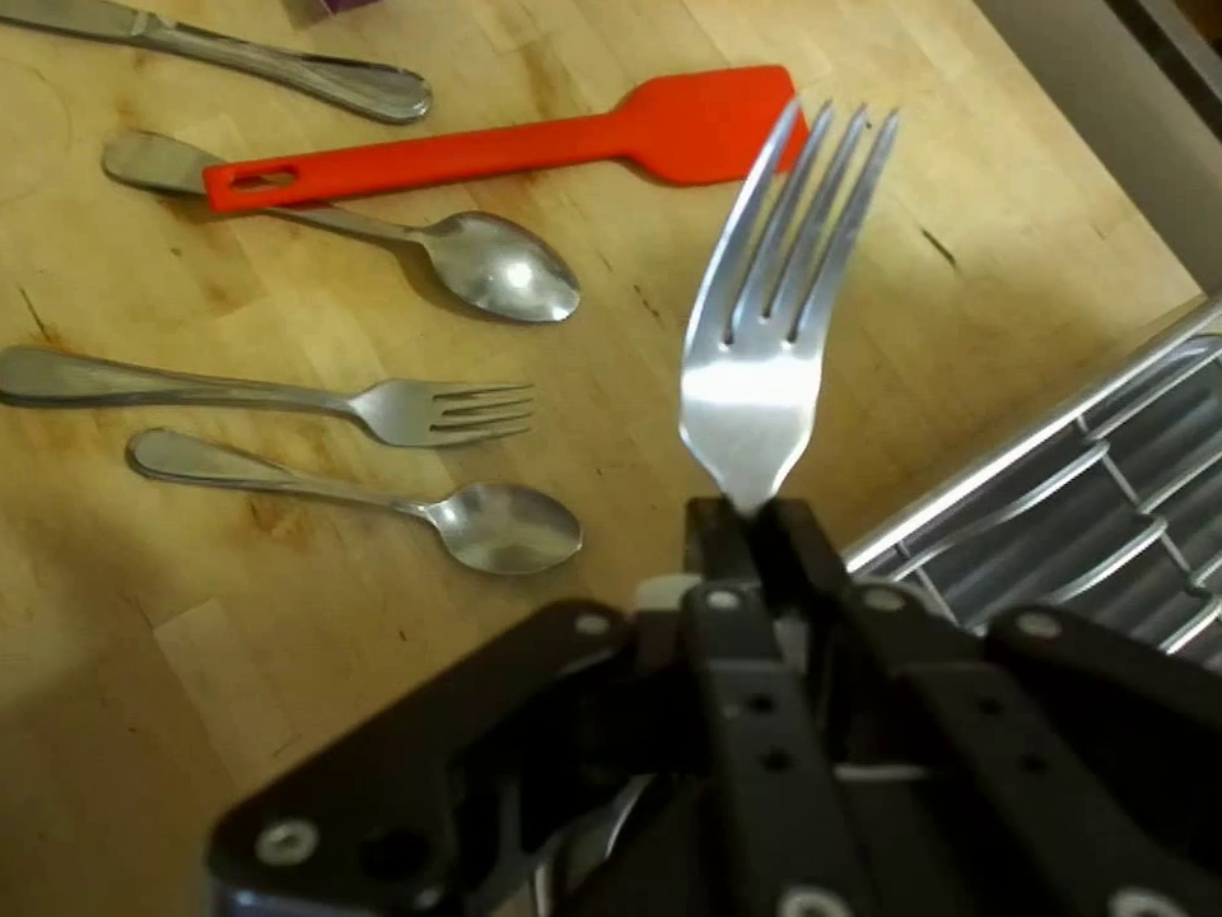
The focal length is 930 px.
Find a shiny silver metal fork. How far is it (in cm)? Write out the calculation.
Position in the image: (754, 415)
Edges: (702, 277), (831, 314)
Apparent size = √((831 − 702)² + (314 − 277)²) = 134 px
Actual size ≈ 2.3 cm
Distance = focal length × actual size / apparent size = 930 × 2.3 / 134 = 16.0 cm
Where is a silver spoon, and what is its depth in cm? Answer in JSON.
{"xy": [500, 525], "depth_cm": 34.3}
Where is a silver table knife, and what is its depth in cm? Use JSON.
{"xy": [260, 63], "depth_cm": 38.7}
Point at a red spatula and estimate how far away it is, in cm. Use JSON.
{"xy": [503, 145], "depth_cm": 39.1}
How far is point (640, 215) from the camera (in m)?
0.40
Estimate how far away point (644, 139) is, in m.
0.41
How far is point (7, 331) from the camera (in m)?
0.35
